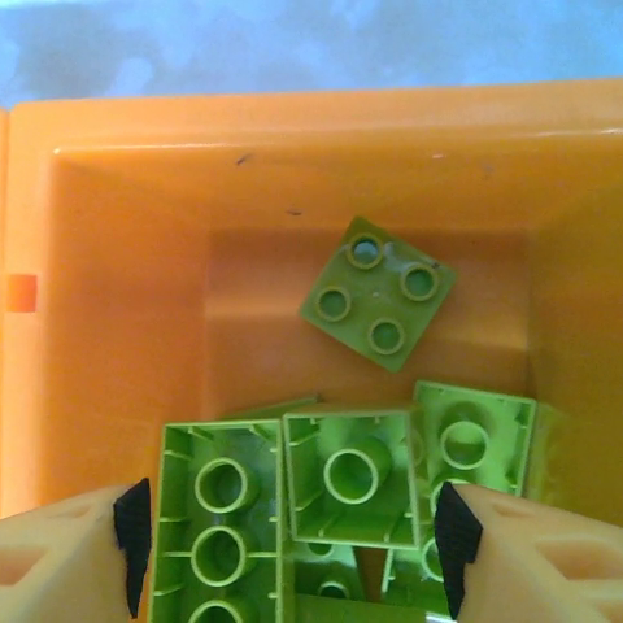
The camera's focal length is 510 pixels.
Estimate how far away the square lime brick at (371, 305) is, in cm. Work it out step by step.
Actual size ≈ 3.1 cm
Edges: (347, 345), (408, 244)
Apparent size = √((408 - 347)² + (345 - 244)²) = 118 px
Distance = focal length × actual size / apparent size = 510 × 3.1 / 118 = 13.4 cm
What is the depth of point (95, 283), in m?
0.10
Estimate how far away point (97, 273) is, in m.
0.10
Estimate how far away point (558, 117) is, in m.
0.08
